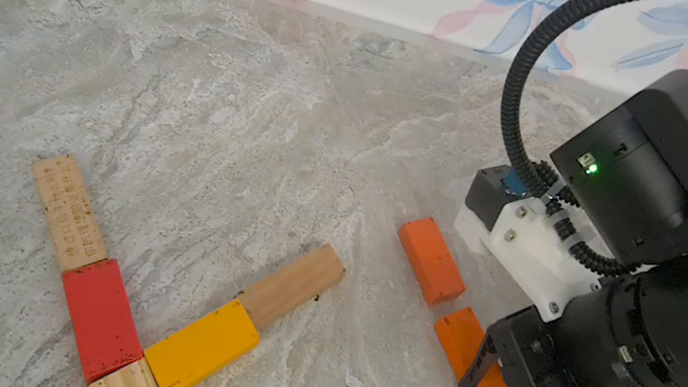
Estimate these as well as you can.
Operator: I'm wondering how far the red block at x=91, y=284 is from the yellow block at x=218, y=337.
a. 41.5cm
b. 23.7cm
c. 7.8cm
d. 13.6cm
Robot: c
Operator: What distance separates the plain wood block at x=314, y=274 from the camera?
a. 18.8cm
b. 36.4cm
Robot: b
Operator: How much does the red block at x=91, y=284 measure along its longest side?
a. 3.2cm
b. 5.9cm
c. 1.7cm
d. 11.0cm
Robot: b
